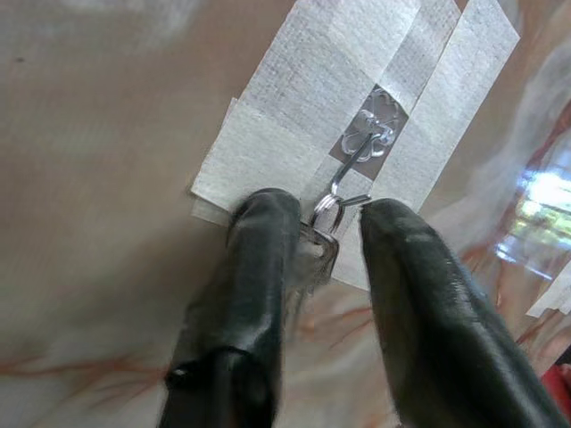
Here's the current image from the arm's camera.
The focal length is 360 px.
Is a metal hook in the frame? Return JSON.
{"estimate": true}
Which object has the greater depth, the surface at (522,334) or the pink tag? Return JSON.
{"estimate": null}
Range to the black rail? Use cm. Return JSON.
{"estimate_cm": null}
